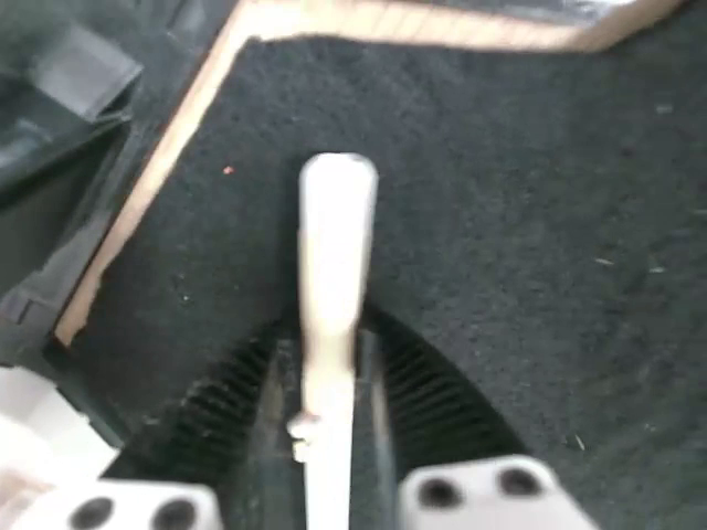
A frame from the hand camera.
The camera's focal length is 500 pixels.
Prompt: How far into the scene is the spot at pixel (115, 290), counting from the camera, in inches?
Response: About 5.2 in.

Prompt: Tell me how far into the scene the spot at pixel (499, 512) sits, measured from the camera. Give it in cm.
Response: About 7.3 cm.

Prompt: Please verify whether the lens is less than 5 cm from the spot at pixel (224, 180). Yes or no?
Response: No.

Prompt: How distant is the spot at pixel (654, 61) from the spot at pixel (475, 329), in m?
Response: About 0.070 m.

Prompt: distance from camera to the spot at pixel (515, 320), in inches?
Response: About 5.0 in.

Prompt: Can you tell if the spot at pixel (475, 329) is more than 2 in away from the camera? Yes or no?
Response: Yes.

